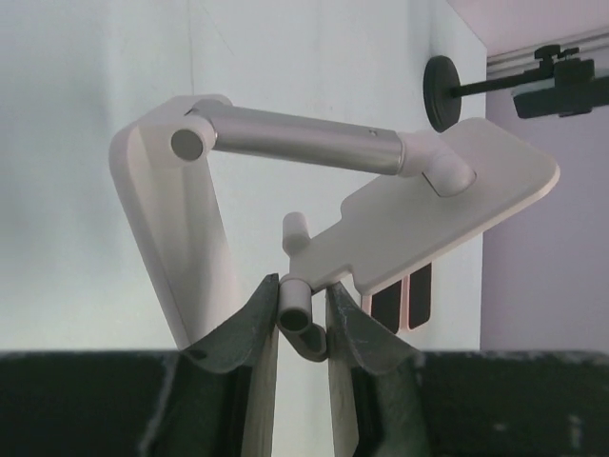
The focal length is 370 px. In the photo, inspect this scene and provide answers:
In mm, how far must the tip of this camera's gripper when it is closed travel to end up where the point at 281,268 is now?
183

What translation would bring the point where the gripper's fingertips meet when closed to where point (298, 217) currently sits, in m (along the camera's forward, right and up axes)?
(0.025, -0.003, 0.024)

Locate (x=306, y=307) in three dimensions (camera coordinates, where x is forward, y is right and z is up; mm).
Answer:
(107, 0, -22)

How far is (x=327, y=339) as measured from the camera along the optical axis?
8.4 centimetres

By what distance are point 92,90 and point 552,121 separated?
2.687 ft

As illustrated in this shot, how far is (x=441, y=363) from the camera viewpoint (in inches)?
1.31

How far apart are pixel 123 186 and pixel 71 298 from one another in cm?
14.0

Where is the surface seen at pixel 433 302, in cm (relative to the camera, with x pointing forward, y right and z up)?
(58.0, 19.6, -11.1)

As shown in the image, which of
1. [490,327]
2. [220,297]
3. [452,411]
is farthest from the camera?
[490,327]

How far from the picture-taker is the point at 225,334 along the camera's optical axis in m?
0.083

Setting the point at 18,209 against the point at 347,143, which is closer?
the point at 347,143

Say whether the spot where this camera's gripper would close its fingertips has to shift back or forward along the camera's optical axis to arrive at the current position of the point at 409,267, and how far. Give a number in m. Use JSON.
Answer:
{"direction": "back", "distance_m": 0.028}

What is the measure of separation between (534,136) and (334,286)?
0.801 m

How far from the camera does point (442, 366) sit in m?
0.033

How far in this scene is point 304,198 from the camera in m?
0.350

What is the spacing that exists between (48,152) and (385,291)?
1.191 ft

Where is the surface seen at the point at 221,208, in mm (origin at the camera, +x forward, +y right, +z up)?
(280, -65, 17)

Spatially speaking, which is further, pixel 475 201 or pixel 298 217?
pixel 298 217

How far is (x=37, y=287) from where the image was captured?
195mm

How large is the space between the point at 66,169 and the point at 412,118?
42.7cm

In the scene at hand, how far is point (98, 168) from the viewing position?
0.706 feet

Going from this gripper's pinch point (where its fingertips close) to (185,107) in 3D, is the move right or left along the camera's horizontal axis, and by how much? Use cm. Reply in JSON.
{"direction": "left", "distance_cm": 3.6}

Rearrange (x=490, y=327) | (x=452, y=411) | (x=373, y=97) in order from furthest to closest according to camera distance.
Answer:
1. (x=490, y=327)
2. (x=373, y=97)
3. (x=452, y=411)

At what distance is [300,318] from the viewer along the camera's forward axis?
98 mm

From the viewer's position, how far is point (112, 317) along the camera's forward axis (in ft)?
0.736

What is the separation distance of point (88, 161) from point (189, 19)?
0.402ft

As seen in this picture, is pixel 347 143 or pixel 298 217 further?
pixel 298 217
